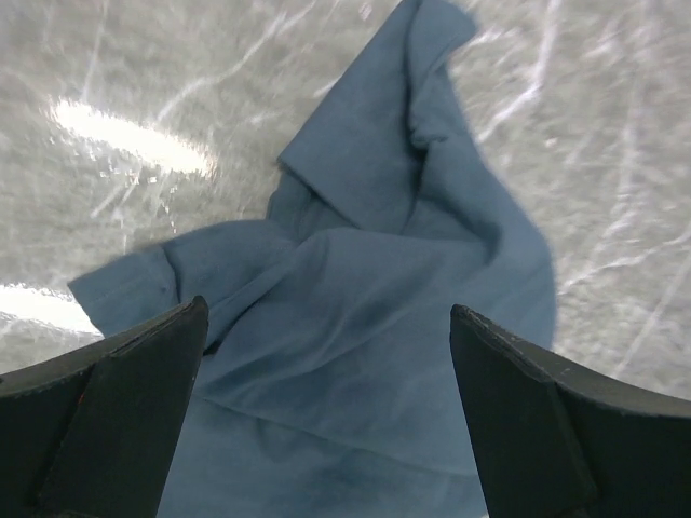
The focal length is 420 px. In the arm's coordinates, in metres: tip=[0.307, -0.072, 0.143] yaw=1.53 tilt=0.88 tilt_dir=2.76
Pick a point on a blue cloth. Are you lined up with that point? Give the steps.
Blue cloth: at (325, 414)
Spot straight below the gripper: (269, 280)
Offset right in the image ≈ 0.030 m
Offset up in the image ≈ -0.080 m
Image right, in the arm's axes = (cos(yaw), sin(yaw)) = (cos(1.53), sin(1.53)) = (0.041, 0.999)
Image up, in the arm's axes = (-sin(yaw), cos(yaw)) = (-0.999, 0.041)
Move = offset right × image right + offset up × image up = 0.030 × (0.041, 0.999) + (-0.080) × (-0.999, 0.041) = (0.081, 0.027) m
New position = tip + move = (0.307, -0.072) + (0.081, 0.027) = (0.388, -0.045) m
Distance to move = √(0.081² + 0.027²) = 0.085 m
Lined up (within 0.02 m)? 0.085 ≥ 0.02, so no
